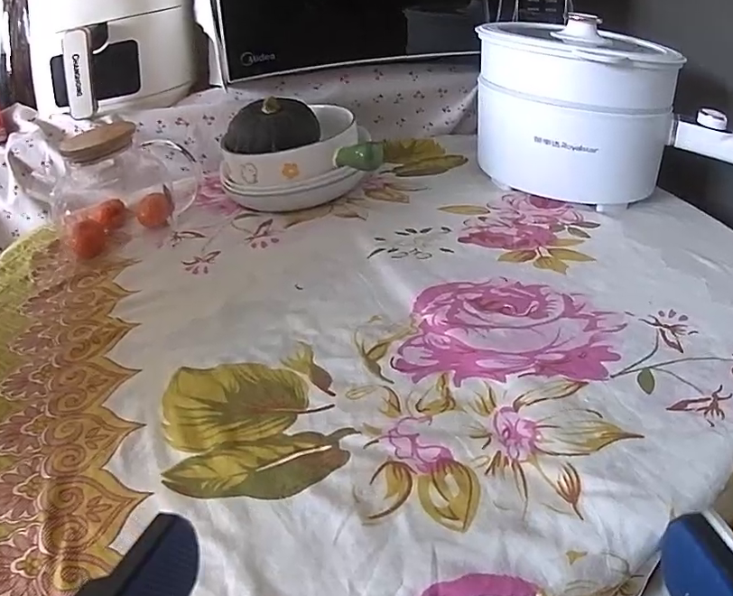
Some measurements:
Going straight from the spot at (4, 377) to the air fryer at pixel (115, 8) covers 474 millimeters.
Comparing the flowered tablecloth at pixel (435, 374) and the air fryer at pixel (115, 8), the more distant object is the air fryer.
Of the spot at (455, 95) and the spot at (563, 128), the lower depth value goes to the spot at (563, 128).
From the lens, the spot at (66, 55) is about 559 millimeters away.
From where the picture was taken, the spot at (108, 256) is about 544 millimeters away.
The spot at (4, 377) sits 395 millimeters from the camera.
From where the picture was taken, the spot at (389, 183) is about 625 millimeters away.
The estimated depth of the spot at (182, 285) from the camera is 483 millimeters.
